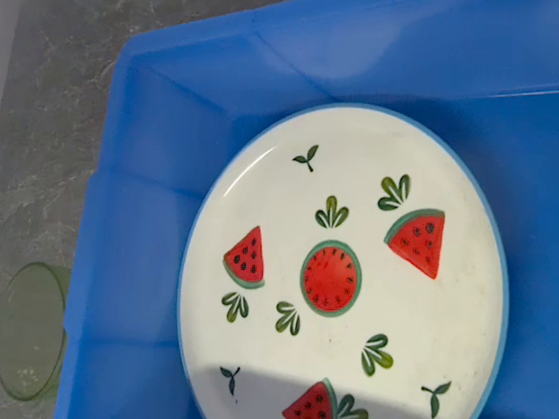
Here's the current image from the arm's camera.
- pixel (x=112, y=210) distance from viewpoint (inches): 13
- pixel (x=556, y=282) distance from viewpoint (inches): 10
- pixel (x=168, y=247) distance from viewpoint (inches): 14
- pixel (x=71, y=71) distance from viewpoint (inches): 22
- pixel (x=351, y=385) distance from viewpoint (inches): 11
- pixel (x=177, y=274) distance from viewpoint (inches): 14
